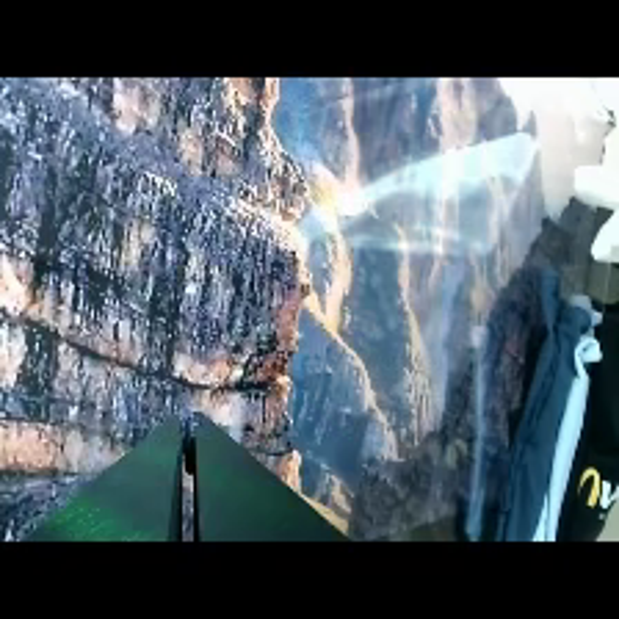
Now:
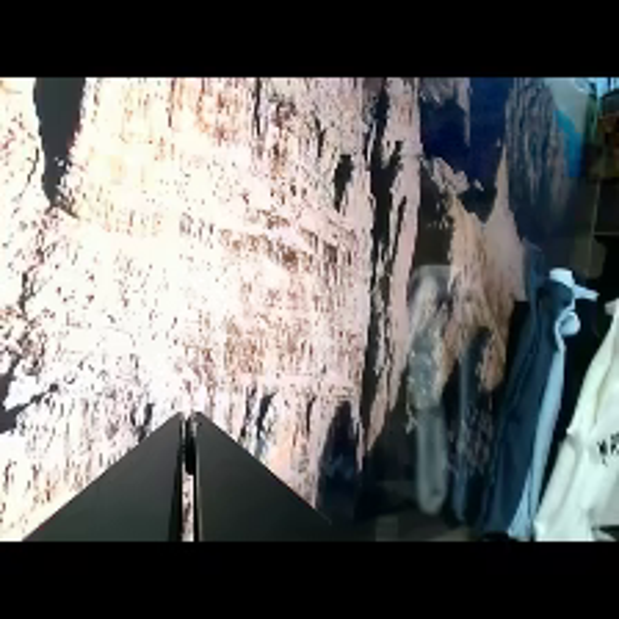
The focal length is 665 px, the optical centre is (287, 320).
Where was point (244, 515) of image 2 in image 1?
on the gripper
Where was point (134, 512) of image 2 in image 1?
on the gripper
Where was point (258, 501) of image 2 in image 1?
on the gripper
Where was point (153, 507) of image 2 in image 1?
on the gripper
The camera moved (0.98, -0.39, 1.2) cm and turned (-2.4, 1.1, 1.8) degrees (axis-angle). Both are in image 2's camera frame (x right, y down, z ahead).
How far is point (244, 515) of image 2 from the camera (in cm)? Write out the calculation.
Match in image 1: it moves with the camera, so can't triangulate
Depth ≈ 10.7 cm
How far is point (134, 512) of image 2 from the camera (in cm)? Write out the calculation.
Match in image 1: it moves with the camera, so can't triangulate
Depth ≈ 10.6 cm
